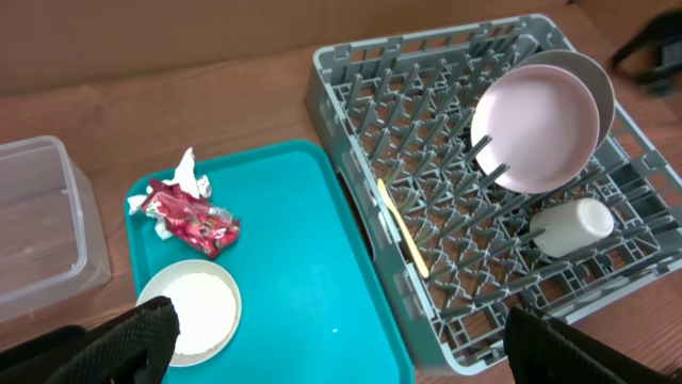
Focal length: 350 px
Input: In which direction, right or left, would the red wrapper travel across the frame if it were brought toward the middle?
Output: right
Input: Nudging the red wrapper sideways with fingers on its right side in the camera's view: toward the gripper or away from the gripper?
Output: away from the gripper
